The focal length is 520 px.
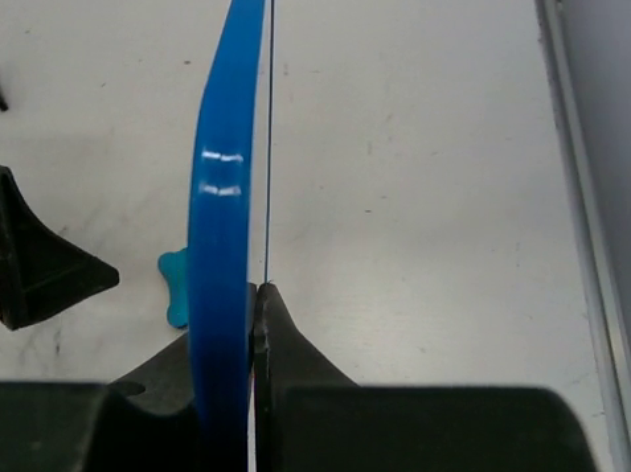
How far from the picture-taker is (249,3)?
0.294 ft

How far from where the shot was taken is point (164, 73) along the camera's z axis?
0.571m

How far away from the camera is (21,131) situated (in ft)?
1.797

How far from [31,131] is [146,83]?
0.138m

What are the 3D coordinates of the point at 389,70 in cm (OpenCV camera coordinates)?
(7.9, -17.9, 57.0)

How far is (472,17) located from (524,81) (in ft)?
0.319

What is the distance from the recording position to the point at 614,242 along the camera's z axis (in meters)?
0.519

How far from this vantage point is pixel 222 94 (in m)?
0.068

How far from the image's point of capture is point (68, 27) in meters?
0.597

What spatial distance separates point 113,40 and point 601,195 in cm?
55.8

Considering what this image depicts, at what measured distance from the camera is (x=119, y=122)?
0.550 meters

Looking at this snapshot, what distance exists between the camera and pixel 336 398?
3.5 cm

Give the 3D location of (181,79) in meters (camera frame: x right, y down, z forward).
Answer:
(-0.150, -0.174, 0.568)

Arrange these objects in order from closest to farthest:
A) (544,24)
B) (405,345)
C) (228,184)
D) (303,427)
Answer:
(303,427), (228,184), (405,345), (544,24)

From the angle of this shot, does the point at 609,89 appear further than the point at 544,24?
No

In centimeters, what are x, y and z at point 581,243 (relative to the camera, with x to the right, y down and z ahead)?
(24.9, 0.7, 50.6)

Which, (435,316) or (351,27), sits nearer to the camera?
(435,316)

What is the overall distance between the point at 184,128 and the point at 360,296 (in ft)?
0.844

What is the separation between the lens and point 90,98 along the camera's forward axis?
56.1 cm

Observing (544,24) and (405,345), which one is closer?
(405,345)

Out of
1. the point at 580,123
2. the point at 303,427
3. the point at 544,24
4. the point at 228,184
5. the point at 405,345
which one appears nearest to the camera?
the point at 303,427

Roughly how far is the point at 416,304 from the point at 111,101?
0.391 meters

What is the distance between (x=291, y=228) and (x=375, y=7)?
28.7 centimetres
